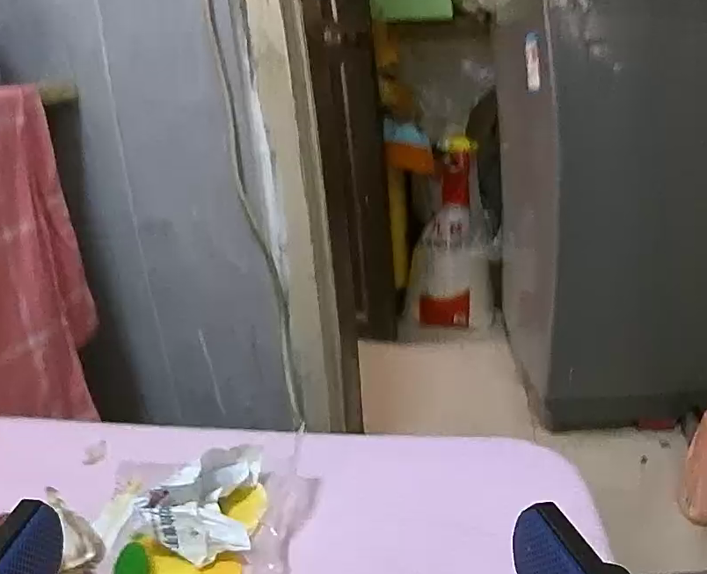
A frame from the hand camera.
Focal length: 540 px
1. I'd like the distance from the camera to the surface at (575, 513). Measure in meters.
Approximately 0.230 meters.
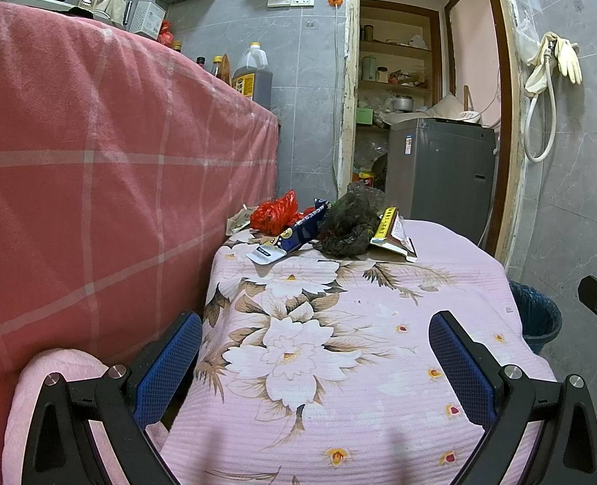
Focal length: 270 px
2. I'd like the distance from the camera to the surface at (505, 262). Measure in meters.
Approximately 0.892 meters.
